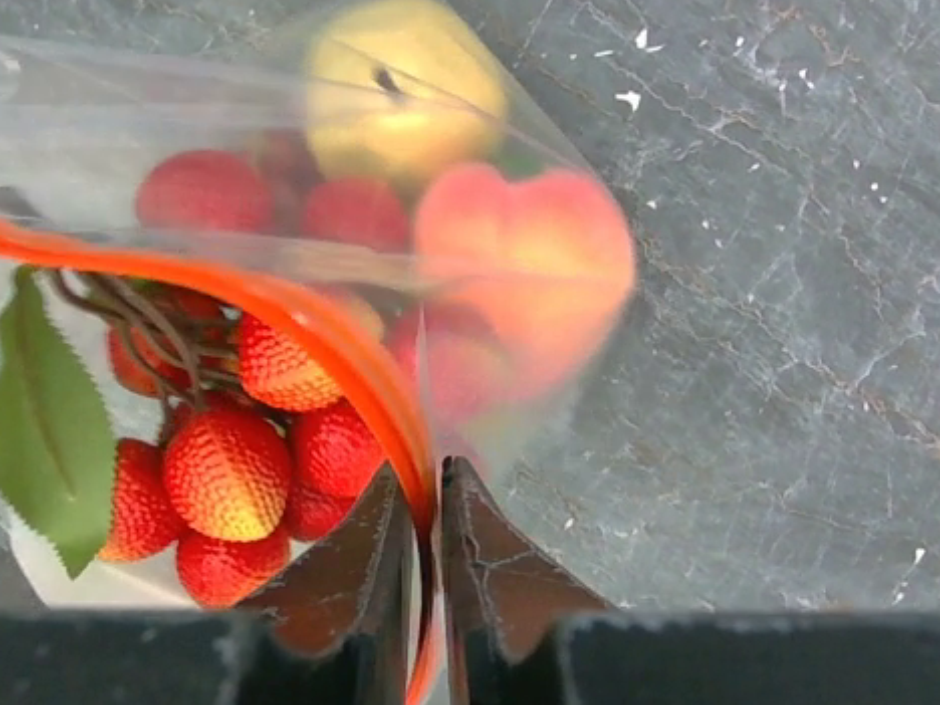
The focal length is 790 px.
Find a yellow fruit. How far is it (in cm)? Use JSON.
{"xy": [410, 105], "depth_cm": 32.3}
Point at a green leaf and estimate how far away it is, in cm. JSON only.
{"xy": [45, 420], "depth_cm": 19.7}
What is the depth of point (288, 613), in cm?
7.9
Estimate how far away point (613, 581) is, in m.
0.390
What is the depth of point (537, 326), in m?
0.340
